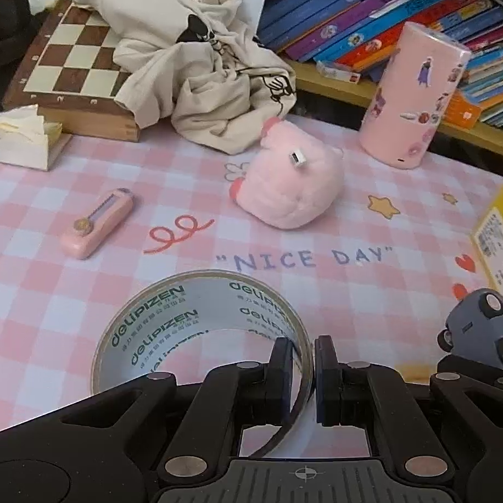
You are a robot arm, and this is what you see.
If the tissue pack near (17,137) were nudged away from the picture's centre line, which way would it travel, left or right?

left

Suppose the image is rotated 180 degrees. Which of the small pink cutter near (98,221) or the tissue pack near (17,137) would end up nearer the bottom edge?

the tissue pack

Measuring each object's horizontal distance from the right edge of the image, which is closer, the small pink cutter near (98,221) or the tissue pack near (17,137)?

the small pink cutter

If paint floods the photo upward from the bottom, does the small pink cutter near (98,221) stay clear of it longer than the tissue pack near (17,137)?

no

